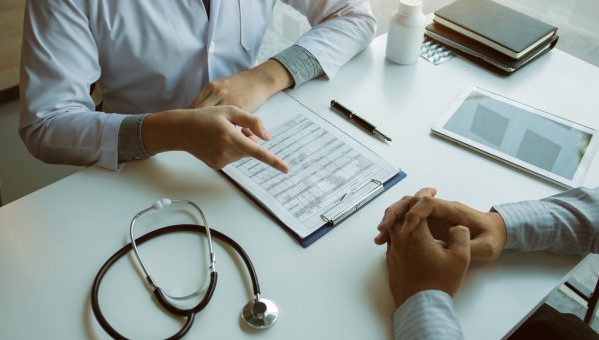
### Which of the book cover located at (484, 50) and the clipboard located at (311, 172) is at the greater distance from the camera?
The book cover is more distant.

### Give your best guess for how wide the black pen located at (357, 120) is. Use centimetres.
Approximately 1.3cm.

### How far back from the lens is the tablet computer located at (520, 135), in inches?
50.2in, roughly.

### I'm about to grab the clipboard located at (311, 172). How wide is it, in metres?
About 0.226m.

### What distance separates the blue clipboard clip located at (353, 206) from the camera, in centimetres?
It's roughly 113.8cm from the lens.

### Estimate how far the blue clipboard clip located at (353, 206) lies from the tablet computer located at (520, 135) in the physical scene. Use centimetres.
Looks like 33.0cm.

